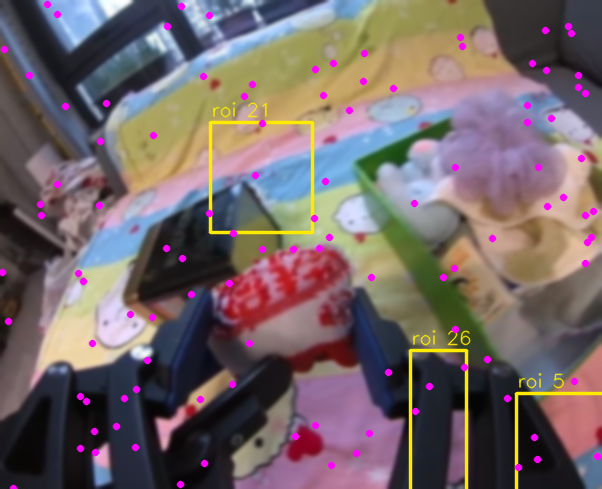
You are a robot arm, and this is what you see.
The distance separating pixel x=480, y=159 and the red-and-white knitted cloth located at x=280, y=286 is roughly 17.6 centimeters.
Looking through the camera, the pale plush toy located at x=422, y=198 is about 22.3 centimeters away.
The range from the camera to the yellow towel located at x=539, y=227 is 16.9 centimeters.
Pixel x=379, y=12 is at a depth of 44.8 centimeters.
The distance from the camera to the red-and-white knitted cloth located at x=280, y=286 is 10.4 centimeters.
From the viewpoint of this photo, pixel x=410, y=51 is 46.8 centimeters away.
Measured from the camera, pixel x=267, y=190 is 43.7 centimeters away.
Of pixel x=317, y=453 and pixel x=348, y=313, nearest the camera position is pixel x=348, y=313.
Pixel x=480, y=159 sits 18.4 centimeters from the camera.
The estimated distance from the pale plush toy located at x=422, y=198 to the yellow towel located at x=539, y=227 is 9.9 centimeters.
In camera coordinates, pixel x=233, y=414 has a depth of 8.3 centimeters.
